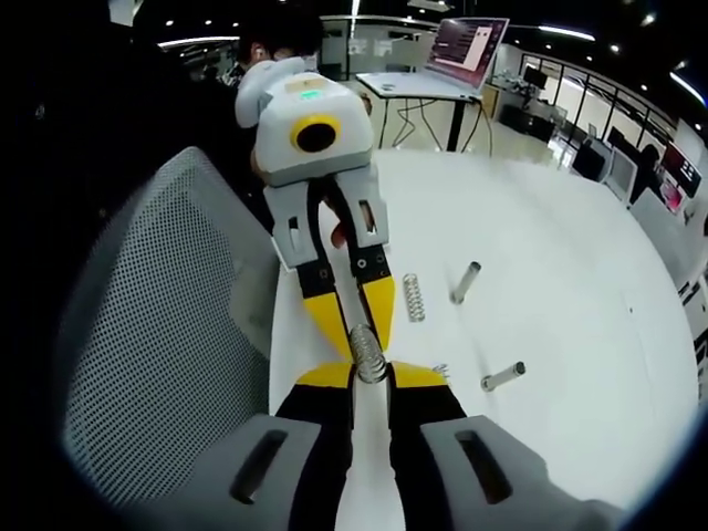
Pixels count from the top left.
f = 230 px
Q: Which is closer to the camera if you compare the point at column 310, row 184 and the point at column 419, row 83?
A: the point at column 310, row 184
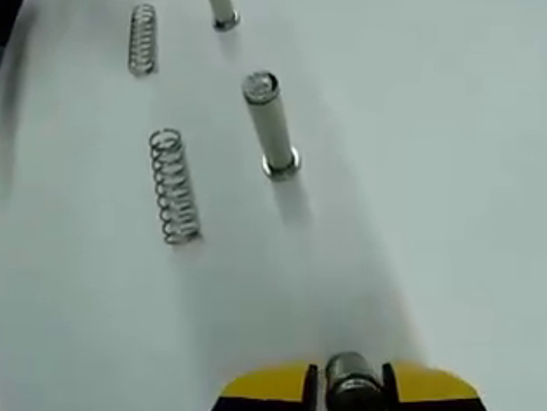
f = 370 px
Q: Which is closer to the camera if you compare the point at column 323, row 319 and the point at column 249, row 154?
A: the point at column 323, row 319
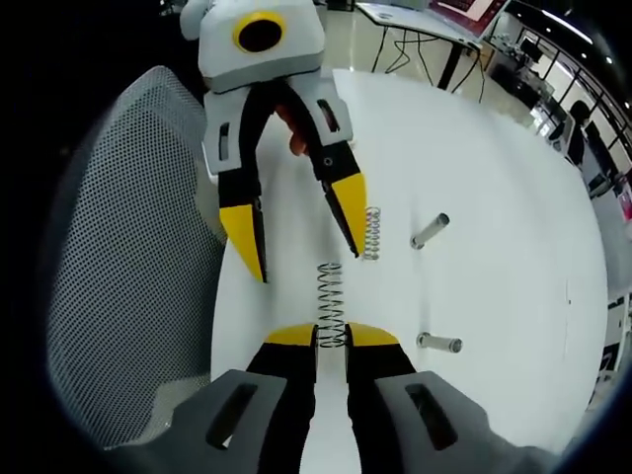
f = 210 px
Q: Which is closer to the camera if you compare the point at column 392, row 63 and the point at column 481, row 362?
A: the point at column 481, row 362
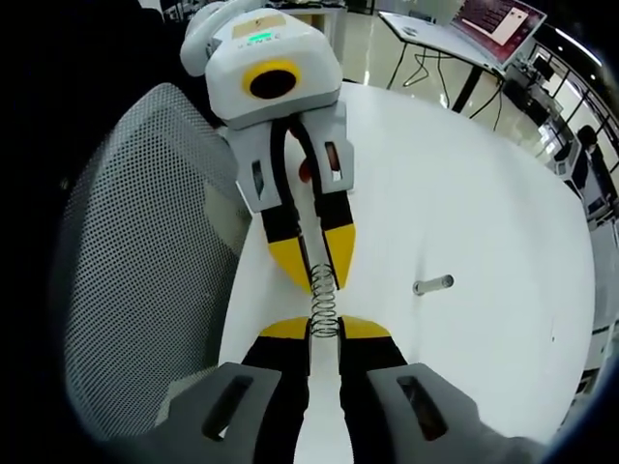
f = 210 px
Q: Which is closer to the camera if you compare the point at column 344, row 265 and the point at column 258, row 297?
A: the point at column 344, row 265
